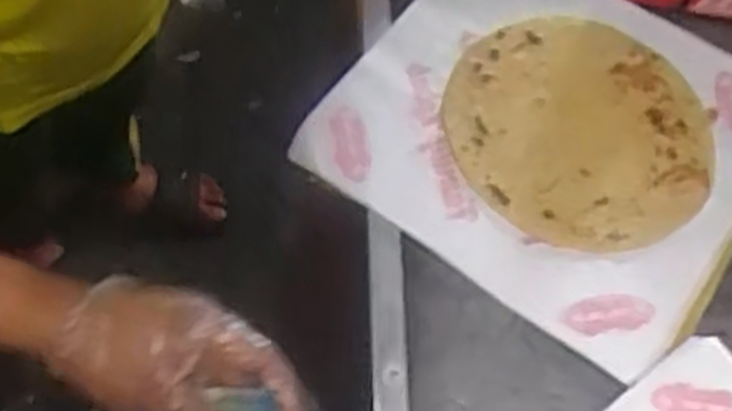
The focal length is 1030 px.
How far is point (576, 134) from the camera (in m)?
0.667
